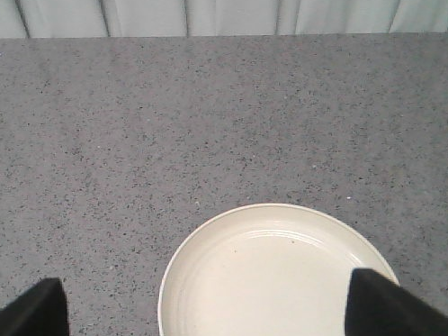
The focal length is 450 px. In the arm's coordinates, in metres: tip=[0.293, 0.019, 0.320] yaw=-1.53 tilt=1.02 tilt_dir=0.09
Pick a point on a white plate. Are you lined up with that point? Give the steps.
White plate: at (255, 288)
Going straight down, the gripper lands: below the image
Error right in the image ≈ 0.032 m
Error up in the image ≈ 0.116 m
Image right, in the arm's axes = (cos(yaw), sin(yaw)) = (cos(-1.53), sin(-1.53)) = (0.041, -0.999)
Image up, in the arm's axes = (-sin(yaw), cos(yaw)) = (0.999, 0.041)
Move = error right × image right + error up × image up = 0.032 × (0.041, -0.999) + 0.116 × (0.999, 0.041) = (0.117, -0.027) m
Goal = tip + move = (0.293, 0.019) + (0.117, -0.027) = (0.410, -0.008) m
Length of the move = √(0.117² + (-0.027)²) = 0.120 m
Lined up (within 0.02 m)? 0.120 ≥ 0.02, so no
